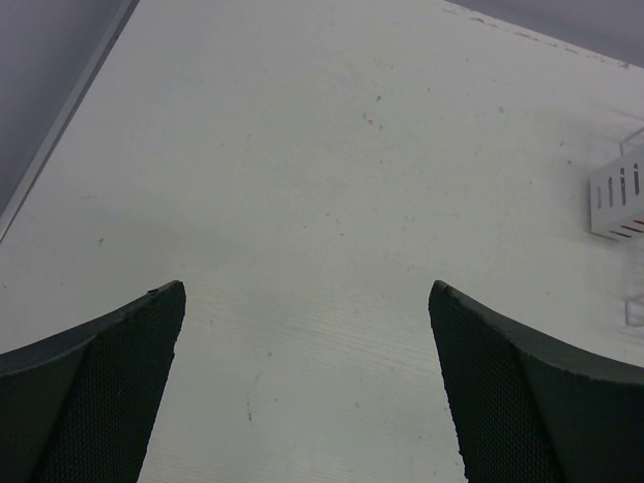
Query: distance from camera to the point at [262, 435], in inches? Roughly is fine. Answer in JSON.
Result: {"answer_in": 14}
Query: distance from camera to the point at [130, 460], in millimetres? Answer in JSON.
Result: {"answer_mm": 111}
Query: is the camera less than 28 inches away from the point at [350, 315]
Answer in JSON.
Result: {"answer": true}
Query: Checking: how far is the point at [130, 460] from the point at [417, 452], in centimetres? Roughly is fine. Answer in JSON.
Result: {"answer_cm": 32}
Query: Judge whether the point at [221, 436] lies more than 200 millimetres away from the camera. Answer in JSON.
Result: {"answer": true}
